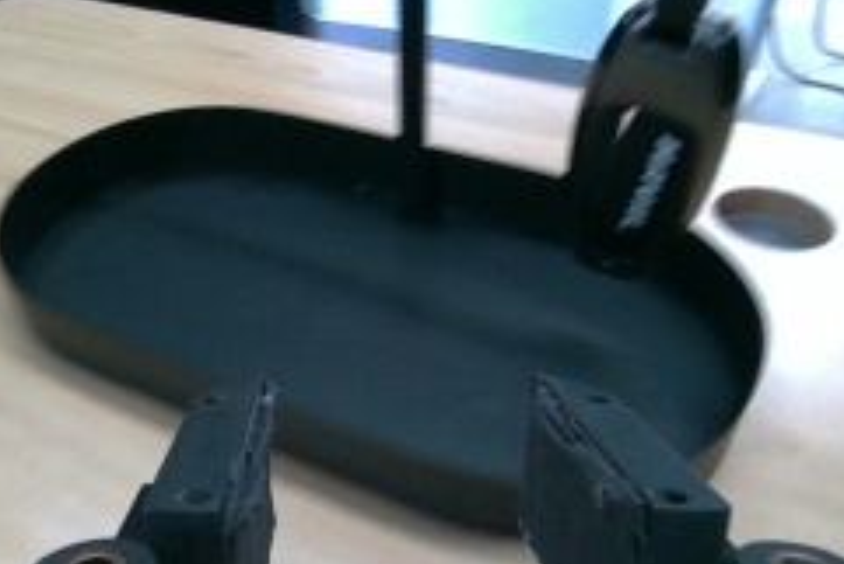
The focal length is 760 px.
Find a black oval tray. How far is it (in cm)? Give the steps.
Position in the image: (218, 260)
Edge pixels: (51, 159), (723, 442)
Apparent size = √((723 − 51)² + (442 − 159)²) = 729 px
Physical size ≈ 29.6 cm
Depth = focal length × physical size ÷ apparent size = 760 × 29.6 ÷ 729 = 30.9 cm
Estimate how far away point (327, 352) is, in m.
0.288
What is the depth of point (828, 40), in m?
1.867
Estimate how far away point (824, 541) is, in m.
0.224
